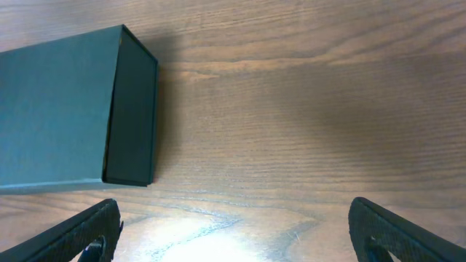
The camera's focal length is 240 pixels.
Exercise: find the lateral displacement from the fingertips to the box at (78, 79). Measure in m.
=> left 0.170 metres
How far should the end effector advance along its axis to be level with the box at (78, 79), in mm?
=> 185 millimetres
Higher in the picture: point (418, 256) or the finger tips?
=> the finger tips
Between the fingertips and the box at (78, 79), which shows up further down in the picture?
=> the fingertips
